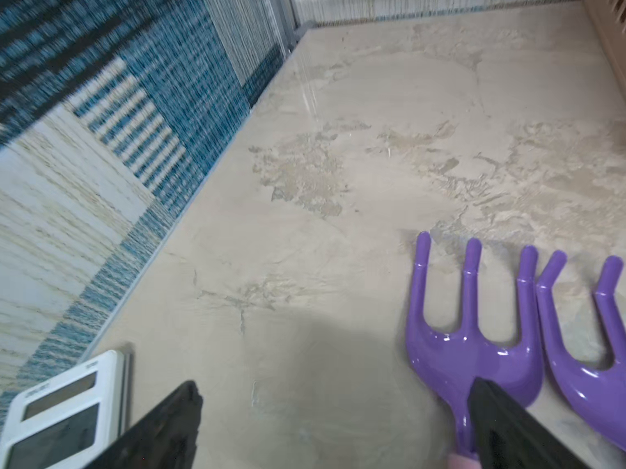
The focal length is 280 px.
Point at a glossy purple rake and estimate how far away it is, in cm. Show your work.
Location: (468, 367)
Endpoints: (406, 347), (541, 340)
Apparent size = √((541 − 406)² + (347 − 340)²) = 135 px
Physical size ≈ 7.5 cm
Distance = focal length × physical size / apparent size = 280 × 7.5 / 135 = 15.6 cm
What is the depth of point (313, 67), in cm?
40.2
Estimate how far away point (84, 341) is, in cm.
26.6
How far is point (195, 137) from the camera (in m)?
0.36
